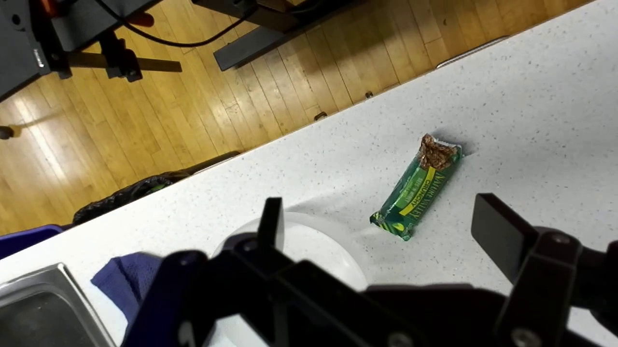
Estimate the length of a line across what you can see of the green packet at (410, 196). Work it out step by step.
Physical size: about 12.5 cm
Edges: (388, 231), (446, 143)
Apparent size = sqrt((446 - 388)^2 + (231 - 143)^2) = 105 px
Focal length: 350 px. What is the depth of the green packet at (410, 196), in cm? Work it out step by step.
Distance from the camera = focal length * physical size / apparent size = 350 * 12.5 / 105 = 41.7 cm
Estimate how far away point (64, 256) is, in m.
0.57
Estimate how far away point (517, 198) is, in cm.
41.7
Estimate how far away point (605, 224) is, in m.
0.40
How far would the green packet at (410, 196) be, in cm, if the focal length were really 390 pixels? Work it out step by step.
Distance from the camera = focal length * physical size / apparent size = 390 * 12.5 / 105 = 46.4 cm
